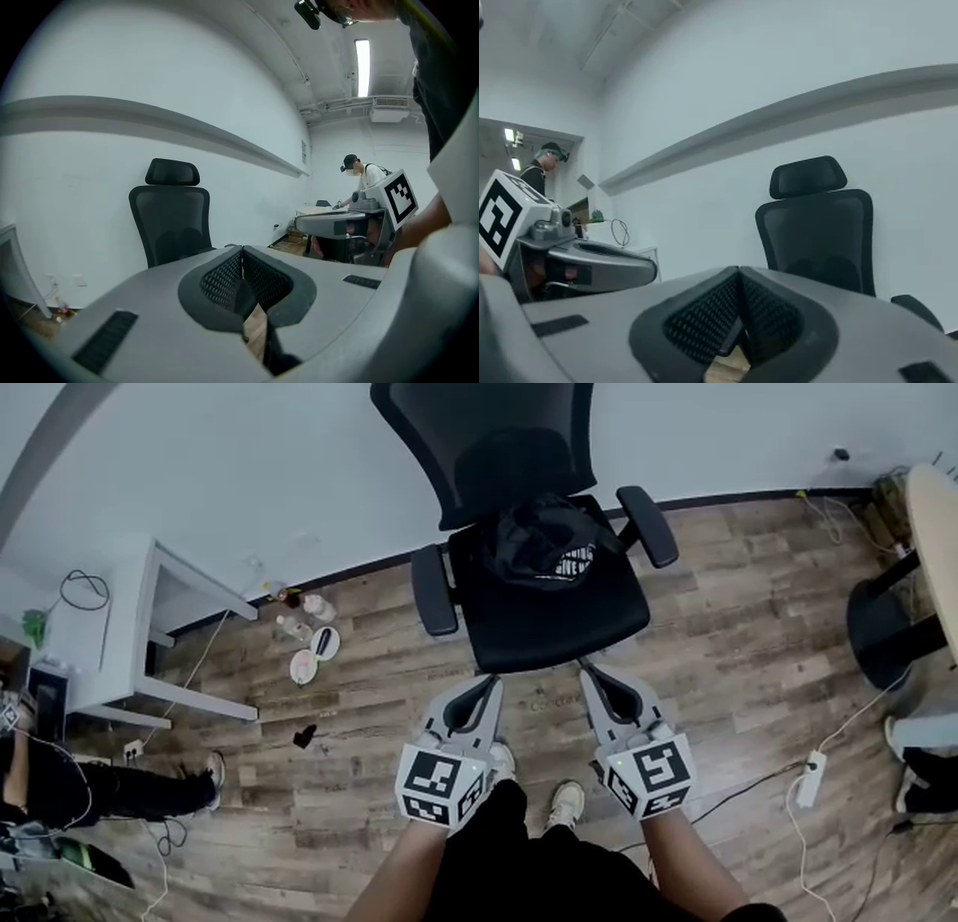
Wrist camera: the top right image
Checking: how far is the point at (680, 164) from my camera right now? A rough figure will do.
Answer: about 124cm
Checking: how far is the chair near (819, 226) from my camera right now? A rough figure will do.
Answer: about 65cm
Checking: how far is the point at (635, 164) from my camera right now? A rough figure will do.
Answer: about 137cm
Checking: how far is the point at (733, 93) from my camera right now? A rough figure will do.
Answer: about 82cm
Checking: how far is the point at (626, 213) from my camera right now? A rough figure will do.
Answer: about 169cm
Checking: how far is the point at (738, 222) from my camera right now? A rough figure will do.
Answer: about 97cm
